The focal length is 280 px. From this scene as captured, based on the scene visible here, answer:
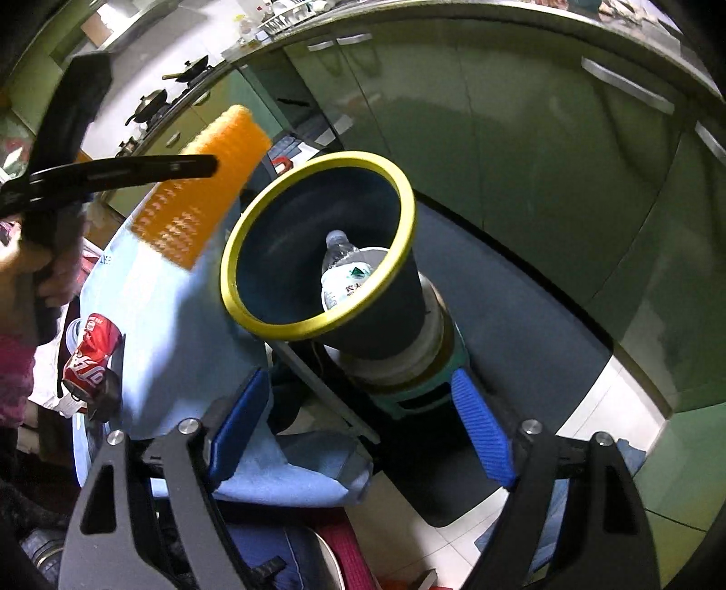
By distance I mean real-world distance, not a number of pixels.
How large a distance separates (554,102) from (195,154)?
0.494 m

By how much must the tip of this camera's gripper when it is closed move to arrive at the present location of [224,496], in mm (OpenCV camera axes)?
(-110, 124, 35)

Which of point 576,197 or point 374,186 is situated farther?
point 576,197

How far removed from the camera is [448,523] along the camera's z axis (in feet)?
1.901

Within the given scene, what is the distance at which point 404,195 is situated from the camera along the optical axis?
0.243 m

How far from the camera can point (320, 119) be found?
114.5 cm

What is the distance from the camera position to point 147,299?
285 millimetres

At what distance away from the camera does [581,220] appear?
42.7 centimetres

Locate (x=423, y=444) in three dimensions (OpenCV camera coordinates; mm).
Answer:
(184, 423, 714)

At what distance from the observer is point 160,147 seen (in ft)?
4.238

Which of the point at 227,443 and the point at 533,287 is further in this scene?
the point at 533,287

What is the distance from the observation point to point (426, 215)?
107.4cm

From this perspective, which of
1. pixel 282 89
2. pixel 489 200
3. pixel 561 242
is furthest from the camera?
pixel 282 89

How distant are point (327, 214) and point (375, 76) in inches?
20.90

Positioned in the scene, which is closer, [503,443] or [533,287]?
[503,443]

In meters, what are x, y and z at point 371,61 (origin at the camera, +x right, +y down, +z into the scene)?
(0.032, -0.613, 0.532)

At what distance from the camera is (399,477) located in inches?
27.41

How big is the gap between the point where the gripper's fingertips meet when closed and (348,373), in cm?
37.3

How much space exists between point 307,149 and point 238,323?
169.2 centimetres

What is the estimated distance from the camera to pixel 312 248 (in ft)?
1.339

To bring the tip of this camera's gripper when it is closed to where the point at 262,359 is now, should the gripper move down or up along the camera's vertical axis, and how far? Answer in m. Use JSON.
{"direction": "down", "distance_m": 0.027}

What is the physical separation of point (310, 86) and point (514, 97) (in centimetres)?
89.9

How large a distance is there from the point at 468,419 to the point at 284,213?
13.67 inches

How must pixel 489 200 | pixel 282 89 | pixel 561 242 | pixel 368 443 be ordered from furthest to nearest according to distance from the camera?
1. pixel 282 89
2. pixel 368 443
3. pixel 489 200
4. pixel 561 242

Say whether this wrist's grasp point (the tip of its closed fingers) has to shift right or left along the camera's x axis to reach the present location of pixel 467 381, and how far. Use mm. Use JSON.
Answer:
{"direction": "right", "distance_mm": 39}

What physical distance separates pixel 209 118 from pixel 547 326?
7.044 feet

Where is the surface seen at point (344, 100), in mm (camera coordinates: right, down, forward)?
(-56, -710, 818)
